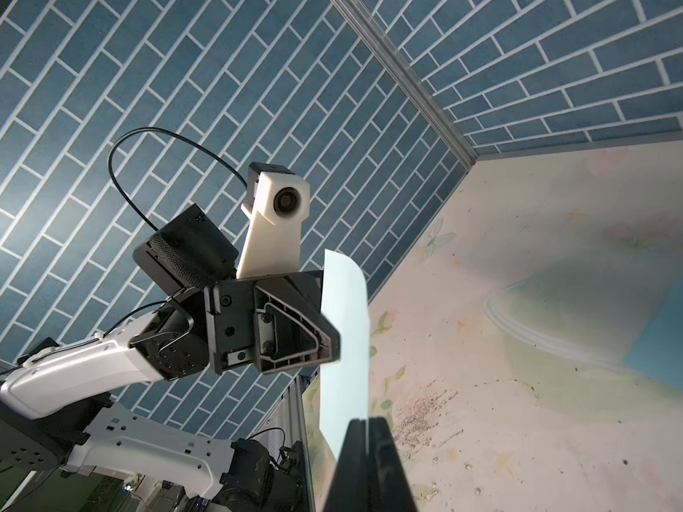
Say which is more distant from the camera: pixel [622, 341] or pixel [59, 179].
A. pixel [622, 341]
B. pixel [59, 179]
B. pixel [59, 179]
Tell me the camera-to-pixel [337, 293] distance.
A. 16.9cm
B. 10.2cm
A. 16.9cm
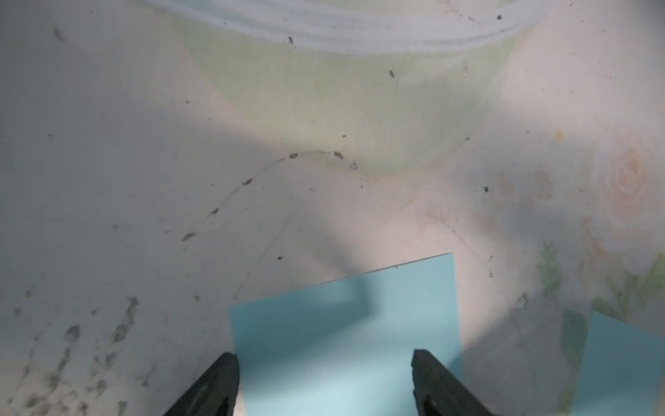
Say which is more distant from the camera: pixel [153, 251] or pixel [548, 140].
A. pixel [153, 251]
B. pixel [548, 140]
B. pixel [548, 140]
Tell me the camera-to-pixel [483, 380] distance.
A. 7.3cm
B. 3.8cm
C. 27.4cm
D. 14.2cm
D. 14.2cm
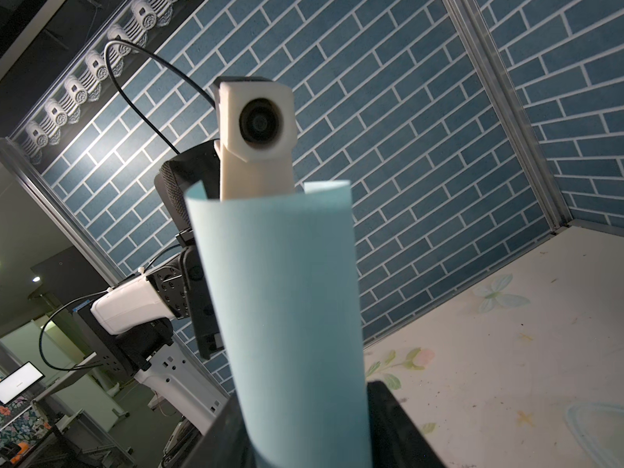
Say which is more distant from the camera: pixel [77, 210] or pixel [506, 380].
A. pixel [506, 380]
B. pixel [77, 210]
B. pixel [77, 210]
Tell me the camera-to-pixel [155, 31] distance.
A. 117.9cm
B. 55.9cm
B. 55.9cm
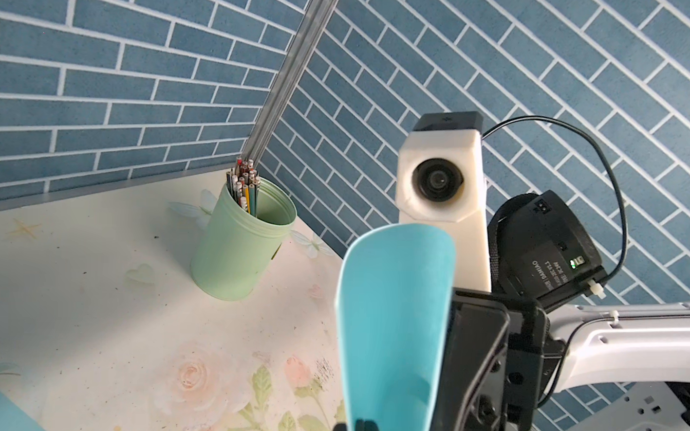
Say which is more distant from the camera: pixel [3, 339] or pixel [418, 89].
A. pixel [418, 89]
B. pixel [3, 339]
A. pixel [418, 89]
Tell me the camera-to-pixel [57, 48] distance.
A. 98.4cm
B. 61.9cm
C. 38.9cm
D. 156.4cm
C. 38.9cm
